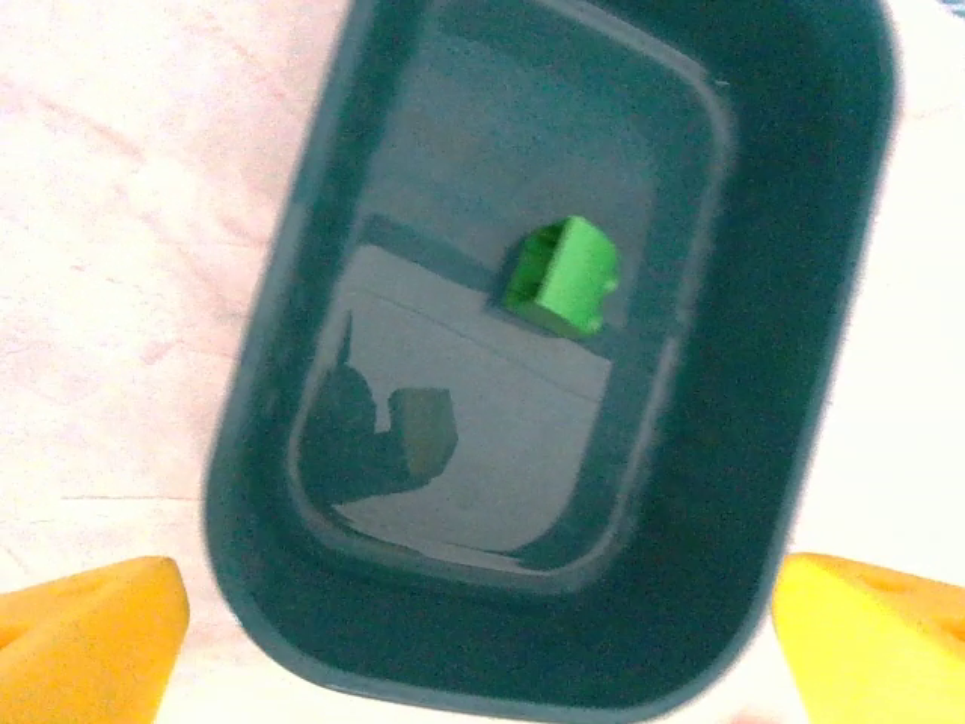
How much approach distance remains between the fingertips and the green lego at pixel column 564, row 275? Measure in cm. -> Measured along the approach axis, the fingertips are short of the green lego at pixel column 564, row 275 by 11.5 centimetres.
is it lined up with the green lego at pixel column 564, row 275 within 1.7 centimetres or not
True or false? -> False
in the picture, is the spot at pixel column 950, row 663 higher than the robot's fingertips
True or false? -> False.
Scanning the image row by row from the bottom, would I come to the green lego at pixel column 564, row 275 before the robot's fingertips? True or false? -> False.
